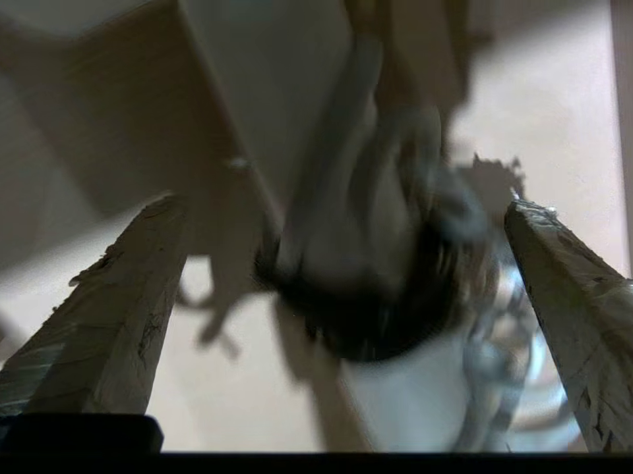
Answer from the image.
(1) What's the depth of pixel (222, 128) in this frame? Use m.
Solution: 0.164m
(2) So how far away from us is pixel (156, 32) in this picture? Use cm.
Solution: 15.1cm
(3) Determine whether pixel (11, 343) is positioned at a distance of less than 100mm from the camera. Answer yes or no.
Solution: no
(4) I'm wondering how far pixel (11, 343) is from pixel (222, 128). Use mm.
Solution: 133mm
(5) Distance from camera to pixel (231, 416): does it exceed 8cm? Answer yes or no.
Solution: yes
